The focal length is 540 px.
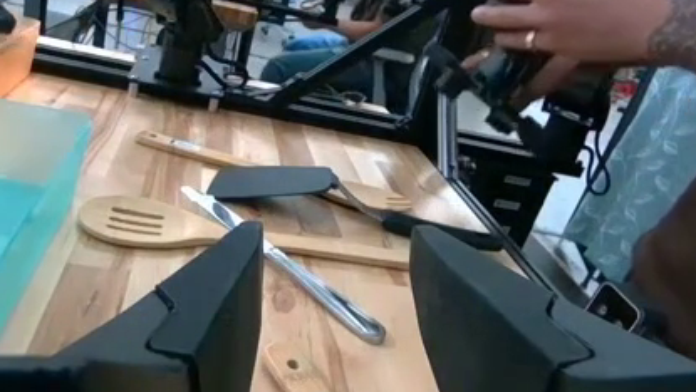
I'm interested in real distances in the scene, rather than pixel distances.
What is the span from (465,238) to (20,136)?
0.405m

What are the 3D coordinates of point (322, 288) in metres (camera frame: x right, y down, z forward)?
(-0.019, 0.065, 0.388)

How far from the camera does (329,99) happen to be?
0.798 meters

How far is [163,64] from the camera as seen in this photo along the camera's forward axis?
0.679m

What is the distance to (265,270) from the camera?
39.7cm

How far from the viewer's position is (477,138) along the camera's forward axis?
0.795 m

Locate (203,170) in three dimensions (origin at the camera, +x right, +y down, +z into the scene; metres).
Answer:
(-0.138, -0.025, 0.507)

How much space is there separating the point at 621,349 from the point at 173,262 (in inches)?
13.67

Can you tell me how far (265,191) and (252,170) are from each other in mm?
41

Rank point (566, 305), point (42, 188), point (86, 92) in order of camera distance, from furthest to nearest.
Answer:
point (86, 92) > point (42, 188) > point (566, 305)

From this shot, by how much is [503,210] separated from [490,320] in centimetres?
80.7

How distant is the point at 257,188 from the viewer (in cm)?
49.4

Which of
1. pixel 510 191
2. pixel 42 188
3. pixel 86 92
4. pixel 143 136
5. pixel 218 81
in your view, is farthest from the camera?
pixel 510 191

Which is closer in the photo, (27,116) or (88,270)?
(88,270)

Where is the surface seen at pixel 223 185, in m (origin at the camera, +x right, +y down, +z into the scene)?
(-0.113, -0.010, 0.485)

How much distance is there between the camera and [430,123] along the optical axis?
0.787 meters

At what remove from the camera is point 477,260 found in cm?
9.0

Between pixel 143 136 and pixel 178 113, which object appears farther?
pixel 178 113

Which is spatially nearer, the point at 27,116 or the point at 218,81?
the point at 27,116

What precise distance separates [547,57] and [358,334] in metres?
0.260

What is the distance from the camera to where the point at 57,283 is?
32.2cm

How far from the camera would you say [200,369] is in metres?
0.060

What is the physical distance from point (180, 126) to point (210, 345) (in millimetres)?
551
